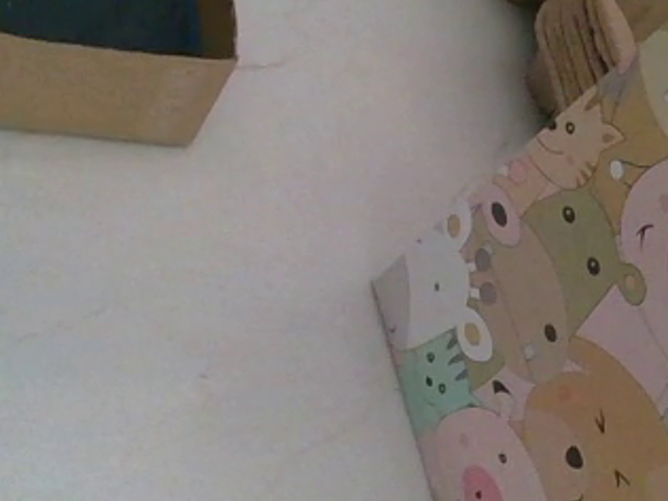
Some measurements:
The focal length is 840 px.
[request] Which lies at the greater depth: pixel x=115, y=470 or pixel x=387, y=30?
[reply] Pixel x=387, y=30
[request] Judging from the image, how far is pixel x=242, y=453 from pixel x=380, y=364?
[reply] 2.8 inches
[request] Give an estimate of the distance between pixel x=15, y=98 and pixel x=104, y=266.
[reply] 2.5 inches
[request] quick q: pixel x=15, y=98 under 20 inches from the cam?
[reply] Yes
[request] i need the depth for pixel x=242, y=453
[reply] 11.7 inches
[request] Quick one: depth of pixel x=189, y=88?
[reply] 11.8 inches
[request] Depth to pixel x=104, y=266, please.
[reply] 12.0 inches
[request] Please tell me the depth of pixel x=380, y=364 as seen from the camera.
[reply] 13.3 inches
